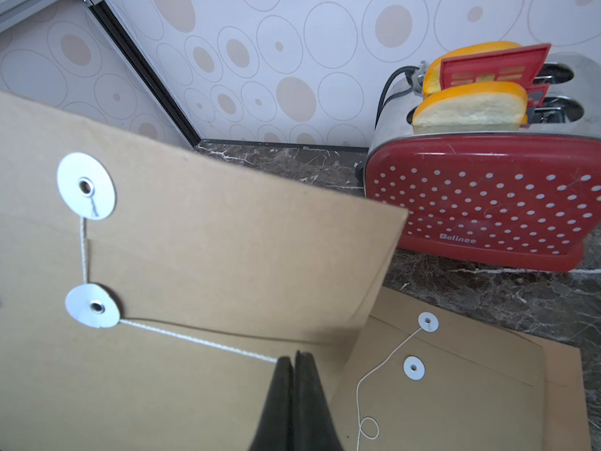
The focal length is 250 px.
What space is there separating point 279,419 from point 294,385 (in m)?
0.014

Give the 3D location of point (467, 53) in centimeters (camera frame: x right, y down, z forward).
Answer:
(17.2, -16.6, 26.5)

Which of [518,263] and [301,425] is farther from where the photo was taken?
[518,263]

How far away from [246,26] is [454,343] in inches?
24.69

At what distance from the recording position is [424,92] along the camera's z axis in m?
0.320

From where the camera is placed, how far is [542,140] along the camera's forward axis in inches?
9.41

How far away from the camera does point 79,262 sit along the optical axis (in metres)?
0.113

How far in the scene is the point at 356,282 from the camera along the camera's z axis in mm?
97

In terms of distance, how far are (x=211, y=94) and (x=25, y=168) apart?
0.686 m

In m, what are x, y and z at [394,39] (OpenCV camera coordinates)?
(0.157, -0.291, 0.427)

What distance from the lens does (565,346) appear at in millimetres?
301

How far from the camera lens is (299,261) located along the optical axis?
0.318 ft

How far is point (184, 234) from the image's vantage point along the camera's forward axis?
0.329 ft

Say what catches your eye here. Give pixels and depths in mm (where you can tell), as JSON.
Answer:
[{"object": "red toaster", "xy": [494, 203], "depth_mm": 288}, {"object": "white string", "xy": [196, 340]}]

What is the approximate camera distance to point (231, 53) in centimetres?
57.0

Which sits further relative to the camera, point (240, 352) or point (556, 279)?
point (556, 279)

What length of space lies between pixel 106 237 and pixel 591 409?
45.5 centimetres

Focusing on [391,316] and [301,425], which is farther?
[391,316]
